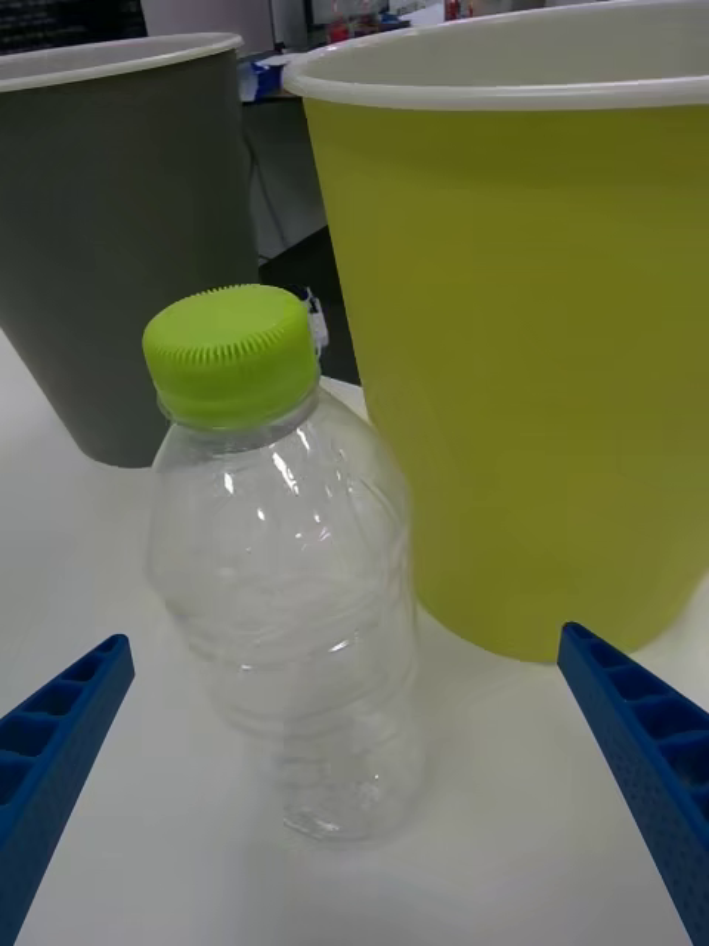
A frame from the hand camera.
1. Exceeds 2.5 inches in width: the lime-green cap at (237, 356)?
No
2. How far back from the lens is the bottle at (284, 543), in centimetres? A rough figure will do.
About 11 centimetres.
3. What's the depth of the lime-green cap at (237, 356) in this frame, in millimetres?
I'd say 98 millimetres.
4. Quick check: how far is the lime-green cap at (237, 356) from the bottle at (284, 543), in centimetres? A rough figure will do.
Straight line: 4 centimetres.
